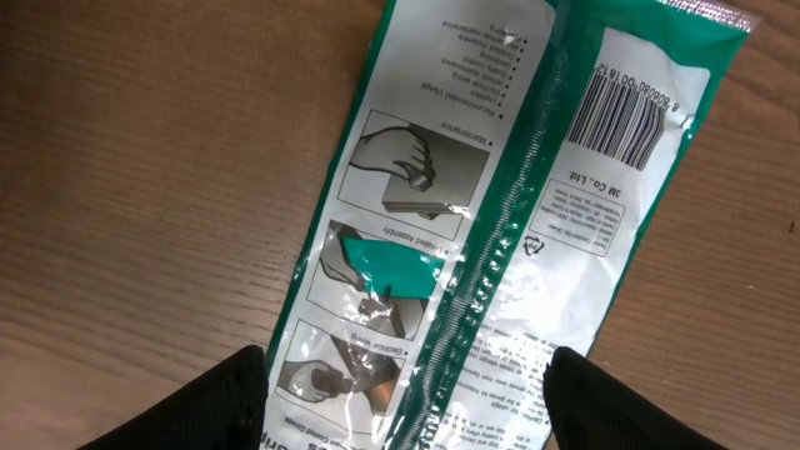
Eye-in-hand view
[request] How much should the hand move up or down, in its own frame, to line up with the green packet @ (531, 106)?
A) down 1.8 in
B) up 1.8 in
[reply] B
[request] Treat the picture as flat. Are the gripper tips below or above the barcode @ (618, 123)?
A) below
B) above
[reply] A
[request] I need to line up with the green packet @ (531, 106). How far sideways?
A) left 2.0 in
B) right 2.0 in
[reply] B
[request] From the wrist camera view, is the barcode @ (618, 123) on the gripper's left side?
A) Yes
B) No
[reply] B
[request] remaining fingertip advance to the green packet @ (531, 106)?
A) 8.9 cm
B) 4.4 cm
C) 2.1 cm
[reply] A
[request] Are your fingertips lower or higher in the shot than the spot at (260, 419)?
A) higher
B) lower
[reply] A
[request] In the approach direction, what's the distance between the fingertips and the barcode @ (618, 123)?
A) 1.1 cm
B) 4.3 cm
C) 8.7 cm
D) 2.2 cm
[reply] C
